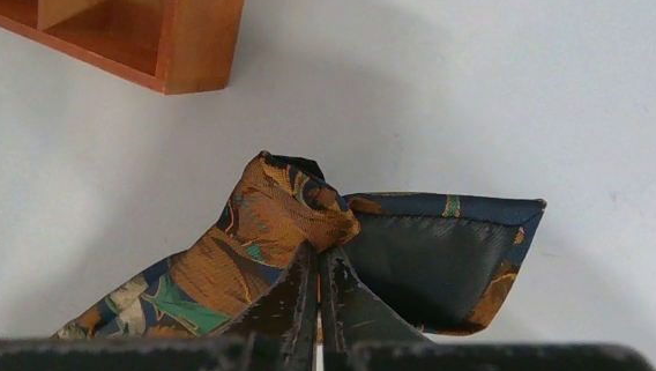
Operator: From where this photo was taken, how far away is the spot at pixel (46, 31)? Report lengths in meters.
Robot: approximately 0.255 meters
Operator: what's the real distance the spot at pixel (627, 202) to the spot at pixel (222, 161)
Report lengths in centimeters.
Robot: approximately 19.7 centimeters
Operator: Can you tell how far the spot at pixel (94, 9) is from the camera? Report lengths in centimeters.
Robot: approximately 27.9 centimeters
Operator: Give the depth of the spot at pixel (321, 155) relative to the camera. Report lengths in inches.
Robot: approximately 9.9 inches
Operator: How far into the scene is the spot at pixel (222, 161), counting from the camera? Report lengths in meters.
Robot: approximately 0.280 meters
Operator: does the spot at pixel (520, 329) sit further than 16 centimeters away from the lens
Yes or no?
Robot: yes
